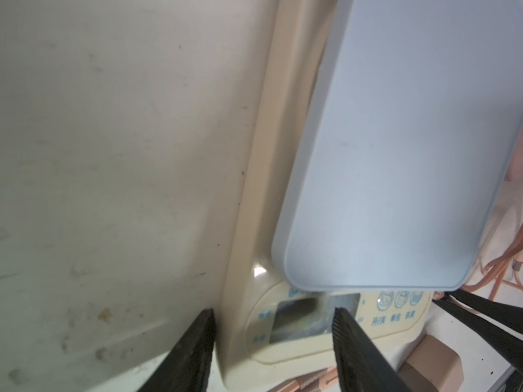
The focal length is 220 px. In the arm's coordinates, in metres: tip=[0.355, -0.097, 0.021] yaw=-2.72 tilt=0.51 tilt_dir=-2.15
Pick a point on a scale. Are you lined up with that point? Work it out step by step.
Scale: at (275, 342)
Going straight down, the gripper lands at: (277, 320)
Error right in the image: about -0.004 m
Error up in the image: about -0.004 m
Image right, in the arm's axes = (cos(yaw), sin(yaw)) = (cos(-2.72), sin(-2.72)) = (-0.912, -0.409)
Image up, in the arm's axes = (-sin(yaw), cos(yaw)) = (0.409, -0.912)
Move = error right * image right + error up * image up = -0.004 * (-0.912, -0.409) + (-0.004) * (0.409, -0.912) = (0.002, 0.005) m
New position = tip + move = (0.355, -0.097) + (0.002, 0.005) = (0.357, -0.092) m
Distance to move = sqrt(0.002^2 + 0.005^2) = 0.005 m
Lined up (within 0.02 m)? 0.005 < 0.02, so yes
